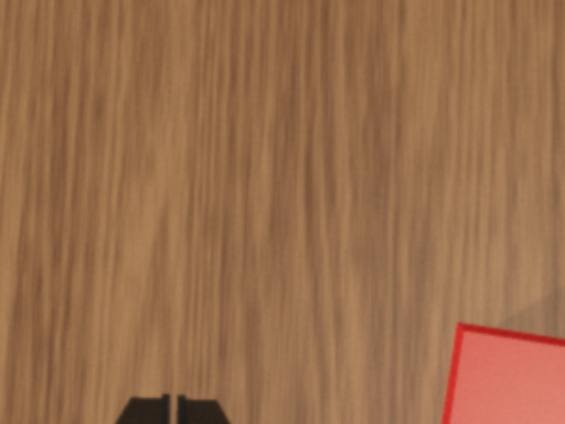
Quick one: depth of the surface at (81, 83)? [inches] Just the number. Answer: 12.1
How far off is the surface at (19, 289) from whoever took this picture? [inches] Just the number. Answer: 11.9
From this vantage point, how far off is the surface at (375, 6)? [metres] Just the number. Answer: 0.298
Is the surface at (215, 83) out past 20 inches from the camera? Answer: no
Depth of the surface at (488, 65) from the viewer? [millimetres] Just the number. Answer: 291
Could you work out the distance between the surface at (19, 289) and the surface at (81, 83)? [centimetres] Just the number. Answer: 4.7
